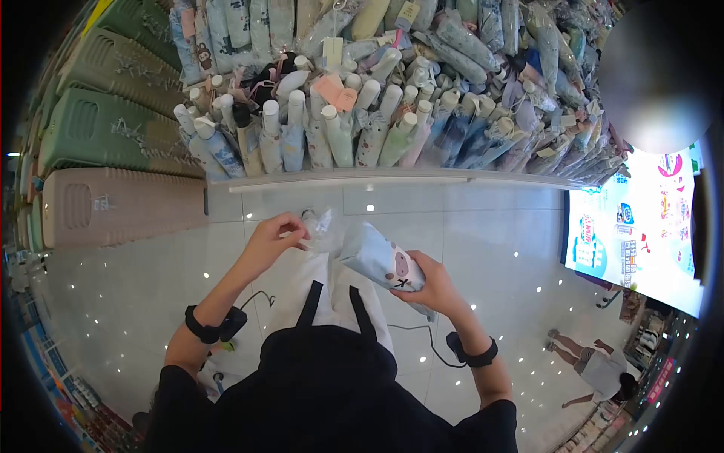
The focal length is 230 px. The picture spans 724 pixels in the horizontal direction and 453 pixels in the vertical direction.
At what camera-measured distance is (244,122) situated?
443 millimetres

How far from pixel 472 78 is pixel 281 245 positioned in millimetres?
530

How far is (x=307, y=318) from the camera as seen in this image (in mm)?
468

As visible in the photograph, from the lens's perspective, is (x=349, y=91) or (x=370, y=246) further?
(x=349, y=91)

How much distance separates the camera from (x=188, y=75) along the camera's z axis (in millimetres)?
398

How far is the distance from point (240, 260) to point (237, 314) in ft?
0.34

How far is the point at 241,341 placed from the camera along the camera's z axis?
4.388ft

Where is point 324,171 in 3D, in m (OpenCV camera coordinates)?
(-0.095, -0.168, 0.673)

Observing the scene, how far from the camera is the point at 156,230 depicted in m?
0.81

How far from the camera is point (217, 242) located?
1366 millimetres

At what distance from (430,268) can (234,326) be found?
0.33 metres

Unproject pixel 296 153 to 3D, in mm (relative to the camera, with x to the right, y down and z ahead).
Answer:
(-157, -196, 576)

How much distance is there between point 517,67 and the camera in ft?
1.26

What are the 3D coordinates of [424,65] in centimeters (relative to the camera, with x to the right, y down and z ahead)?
(14.8, -35.1, 39.6)

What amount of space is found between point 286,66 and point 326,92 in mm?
125

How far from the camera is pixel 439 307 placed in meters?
0.33

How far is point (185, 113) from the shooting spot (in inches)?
15.09

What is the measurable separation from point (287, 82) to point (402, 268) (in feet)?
1.33

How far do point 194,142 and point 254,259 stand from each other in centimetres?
44.1
